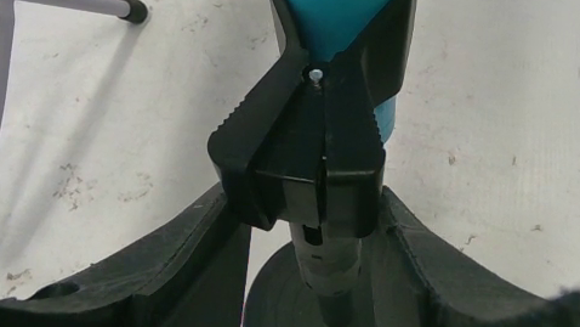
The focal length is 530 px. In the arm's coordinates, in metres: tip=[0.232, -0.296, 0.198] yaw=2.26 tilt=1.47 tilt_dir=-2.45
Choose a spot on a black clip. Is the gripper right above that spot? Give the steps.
Black clip: pixel (317, 128)
Spot straight below the gripper: (306, 193)
Error right in the picture ~ 0.005 m
Error up in the picture ~ -0.005 m (measured parallel to the ground, though from here the point appears above the landing spot)
Picture right, in the arm's axes = (cos(yaw), sin(yaw)) = (cos(2.26), sin(2.26)) = (-0.636, 0.772)
Picture up, in the arm's axes = (-sin(yaw), cos(yaw)) = (-0.772, -0.636)
Move = error right * picture right + error up * picture up = 0.005 * (-0.636, 0.772) + (-0.005) * (-0.772, -0.636) = (0.001, 0.007) m
Goal = tip + move = (0.232, -0.296) + (0.001, 0.007) = (0.233, -0.289) m
Distance to move = sqrt(0.001**2 + 0.007**2) = 0.007 m
Lined up (within 0.02 m)? 0.007 < 0.02, so yes
